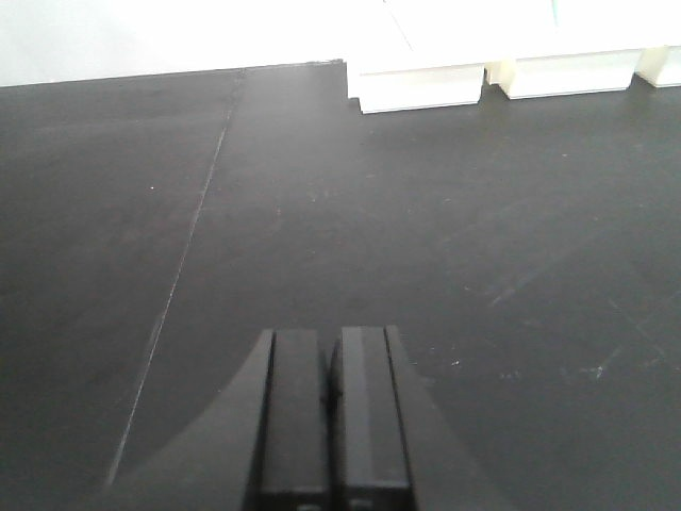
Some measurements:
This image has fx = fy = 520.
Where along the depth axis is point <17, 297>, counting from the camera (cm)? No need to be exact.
That's 37 centimeters.

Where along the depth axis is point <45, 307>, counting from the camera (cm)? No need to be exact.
That's 36 centimeters.

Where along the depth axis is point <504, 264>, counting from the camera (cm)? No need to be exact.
That's 35 centimeters.

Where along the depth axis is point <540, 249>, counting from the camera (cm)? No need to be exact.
That's 36 centimeters.

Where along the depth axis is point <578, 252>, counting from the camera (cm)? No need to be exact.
That's 36 centimeters.

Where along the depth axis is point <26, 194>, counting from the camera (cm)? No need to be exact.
That's 49 centimeters.

